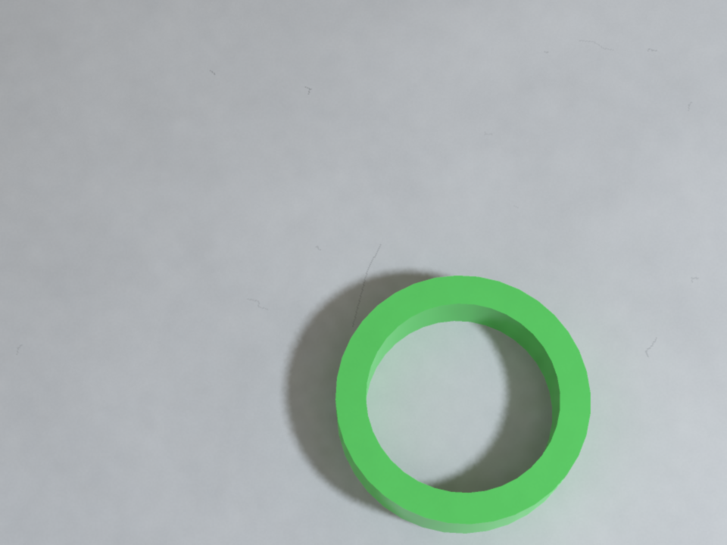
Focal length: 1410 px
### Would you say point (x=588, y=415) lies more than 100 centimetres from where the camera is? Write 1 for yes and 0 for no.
0

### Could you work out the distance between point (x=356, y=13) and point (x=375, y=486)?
21.9 centimetres

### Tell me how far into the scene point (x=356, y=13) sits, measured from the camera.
63.2 centimetres

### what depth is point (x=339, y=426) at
54.6 centimetres

